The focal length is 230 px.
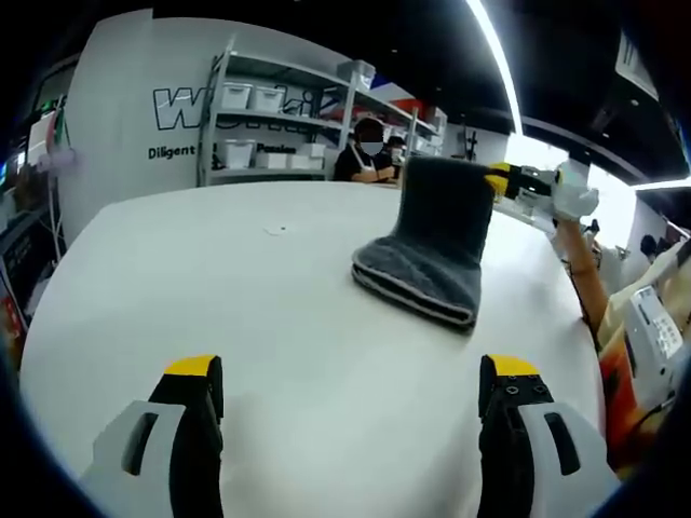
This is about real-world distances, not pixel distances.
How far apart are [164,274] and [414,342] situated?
0.999 ft

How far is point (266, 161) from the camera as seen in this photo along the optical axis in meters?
2.038

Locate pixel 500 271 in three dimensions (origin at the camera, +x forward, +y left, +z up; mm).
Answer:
(406, -316, -26)

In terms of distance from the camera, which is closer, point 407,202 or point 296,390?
point 296,390

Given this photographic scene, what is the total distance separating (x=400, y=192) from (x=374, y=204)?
0.522 metres

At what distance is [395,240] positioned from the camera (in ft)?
1.202

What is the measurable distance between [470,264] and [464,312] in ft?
0.444

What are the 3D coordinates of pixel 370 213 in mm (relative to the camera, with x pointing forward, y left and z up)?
(630, -58, 129)

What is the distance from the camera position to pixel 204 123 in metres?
1.719

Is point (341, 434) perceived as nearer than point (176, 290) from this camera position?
Yes

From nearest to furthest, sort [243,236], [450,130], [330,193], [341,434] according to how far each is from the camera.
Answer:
1. [341,434]
2. [243,236]
3. [330,193]
4. [450,130]

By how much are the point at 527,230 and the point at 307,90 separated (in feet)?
9.711

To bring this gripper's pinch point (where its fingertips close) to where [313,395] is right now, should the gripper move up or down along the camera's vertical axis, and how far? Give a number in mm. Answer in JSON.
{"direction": "down", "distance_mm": 45}

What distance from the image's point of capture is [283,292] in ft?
0.800

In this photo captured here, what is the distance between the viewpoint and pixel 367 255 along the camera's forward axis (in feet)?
0.983

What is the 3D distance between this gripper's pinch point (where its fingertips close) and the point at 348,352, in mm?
64

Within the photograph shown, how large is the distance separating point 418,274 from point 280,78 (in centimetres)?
283.7

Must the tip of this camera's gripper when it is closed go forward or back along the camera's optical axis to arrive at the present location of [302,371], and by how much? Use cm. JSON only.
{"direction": "forward", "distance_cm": 3.2}

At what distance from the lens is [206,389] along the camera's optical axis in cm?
6.8

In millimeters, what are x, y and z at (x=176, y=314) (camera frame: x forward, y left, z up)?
(172, 170, -54)

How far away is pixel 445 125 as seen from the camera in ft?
14.682

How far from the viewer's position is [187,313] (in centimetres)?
17.8

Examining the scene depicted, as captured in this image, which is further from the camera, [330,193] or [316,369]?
[330,193]

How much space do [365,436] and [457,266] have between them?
0.887ft

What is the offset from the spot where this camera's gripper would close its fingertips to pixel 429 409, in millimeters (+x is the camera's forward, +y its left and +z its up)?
(11, -61, -61)

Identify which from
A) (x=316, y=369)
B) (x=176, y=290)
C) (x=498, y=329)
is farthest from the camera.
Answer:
(x=498, y=329)

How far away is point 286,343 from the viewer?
0.588 feet
